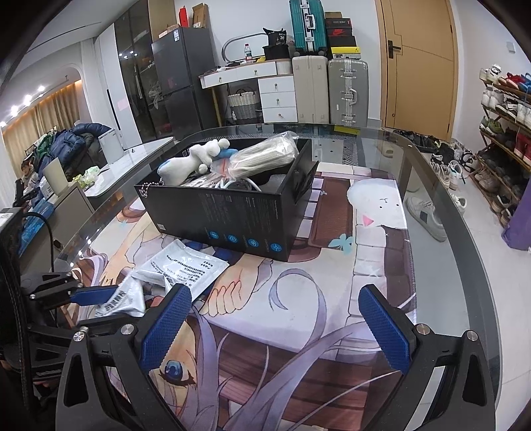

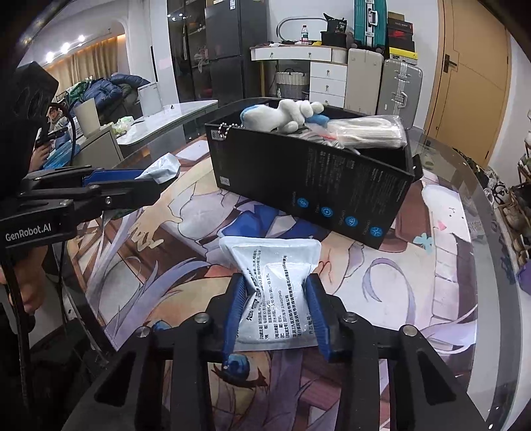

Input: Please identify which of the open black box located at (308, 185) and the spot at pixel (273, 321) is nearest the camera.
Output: spot at pixel (273, 321)
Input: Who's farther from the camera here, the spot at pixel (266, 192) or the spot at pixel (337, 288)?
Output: spot at pixel (266, 192)
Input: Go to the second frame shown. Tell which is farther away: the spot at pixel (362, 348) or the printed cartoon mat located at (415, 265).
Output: printed cartoon mat located at (415, 265)
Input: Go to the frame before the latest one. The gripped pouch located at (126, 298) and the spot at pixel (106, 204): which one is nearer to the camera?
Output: gripped pouch located at (126, 298)
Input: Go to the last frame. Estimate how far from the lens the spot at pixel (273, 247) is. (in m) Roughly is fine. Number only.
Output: 0.13
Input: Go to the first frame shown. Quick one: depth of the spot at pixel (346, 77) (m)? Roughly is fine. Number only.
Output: 1.26
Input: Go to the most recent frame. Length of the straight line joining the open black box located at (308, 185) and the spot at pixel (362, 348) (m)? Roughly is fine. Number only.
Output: 0.12
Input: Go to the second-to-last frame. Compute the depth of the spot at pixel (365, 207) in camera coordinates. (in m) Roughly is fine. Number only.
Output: 0.23
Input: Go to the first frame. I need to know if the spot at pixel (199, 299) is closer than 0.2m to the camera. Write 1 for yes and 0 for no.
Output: 1
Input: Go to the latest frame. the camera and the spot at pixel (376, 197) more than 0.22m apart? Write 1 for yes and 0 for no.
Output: 0
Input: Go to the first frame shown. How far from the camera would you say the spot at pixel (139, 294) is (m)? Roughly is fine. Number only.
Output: 0.14
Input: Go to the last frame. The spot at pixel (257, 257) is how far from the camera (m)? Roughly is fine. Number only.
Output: 0.13
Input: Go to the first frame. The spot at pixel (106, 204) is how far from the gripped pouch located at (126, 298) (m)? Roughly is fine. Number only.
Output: 0.33
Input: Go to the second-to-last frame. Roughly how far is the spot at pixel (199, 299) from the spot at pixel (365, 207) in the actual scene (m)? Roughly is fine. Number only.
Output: 0.21
